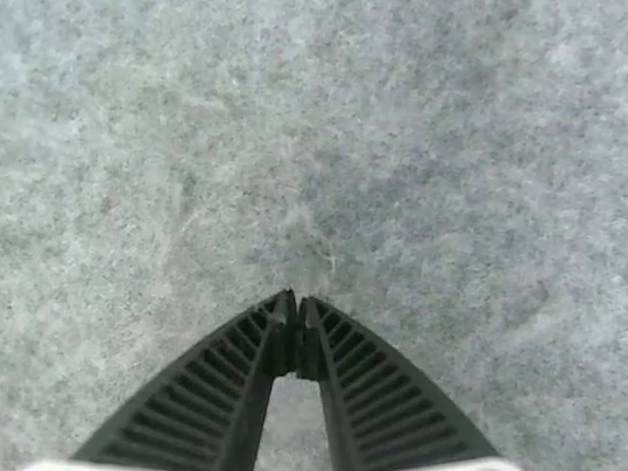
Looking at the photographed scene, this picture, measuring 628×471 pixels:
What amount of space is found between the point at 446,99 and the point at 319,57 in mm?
44

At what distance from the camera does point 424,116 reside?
16.0 cm

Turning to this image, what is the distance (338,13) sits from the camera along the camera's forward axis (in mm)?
171

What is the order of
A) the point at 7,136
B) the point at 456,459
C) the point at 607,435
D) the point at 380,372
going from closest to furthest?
the point at 456,459 < the point at 380,372 < the point at 607,435 < the point at 7,136

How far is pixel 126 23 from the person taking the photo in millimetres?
189

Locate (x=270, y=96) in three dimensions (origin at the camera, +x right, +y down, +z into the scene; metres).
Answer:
(-0.014, -0.046, 0.172)

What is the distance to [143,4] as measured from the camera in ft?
0.618

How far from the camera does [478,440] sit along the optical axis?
0.085 m

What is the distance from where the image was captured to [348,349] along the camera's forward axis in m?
0.116

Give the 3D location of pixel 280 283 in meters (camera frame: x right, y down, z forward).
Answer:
(-0.010, 0.015, 0.162)

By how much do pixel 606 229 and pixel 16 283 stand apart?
18.6 cm

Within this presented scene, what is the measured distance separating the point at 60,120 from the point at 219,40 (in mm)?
64

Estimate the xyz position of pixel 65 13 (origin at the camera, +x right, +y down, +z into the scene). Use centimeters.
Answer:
(-9.1, -8.1, 19.6)

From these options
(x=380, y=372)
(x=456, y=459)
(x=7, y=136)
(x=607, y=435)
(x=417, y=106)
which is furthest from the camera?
(x=7, y=136)

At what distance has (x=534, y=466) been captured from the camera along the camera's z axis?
0.139m

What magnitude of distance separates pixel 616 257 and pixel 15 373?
0.618 feet

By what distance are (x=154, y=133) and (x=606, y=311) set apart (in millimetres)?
149

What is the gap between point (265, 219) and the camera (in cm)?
16.6

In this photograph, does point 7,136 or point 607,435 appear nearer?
point 607,435

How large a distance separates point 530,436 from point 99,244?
144mm

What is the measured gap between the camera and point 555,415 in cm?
14.0

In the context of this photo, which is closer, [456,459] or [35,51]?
[456,459]

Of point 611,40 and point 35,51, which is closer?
point 611,40
